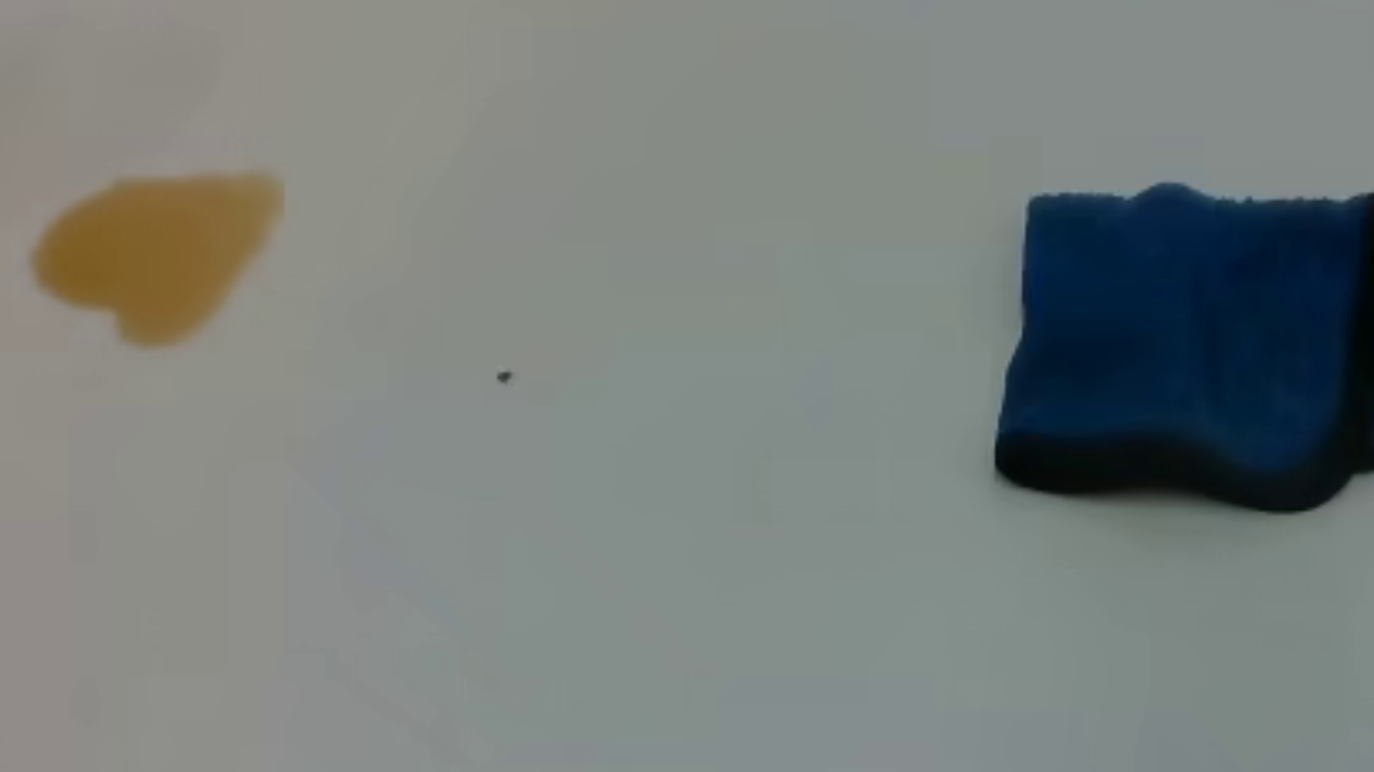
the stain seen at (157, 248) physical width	6.4cm
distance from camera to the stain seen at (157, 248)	62.1cm
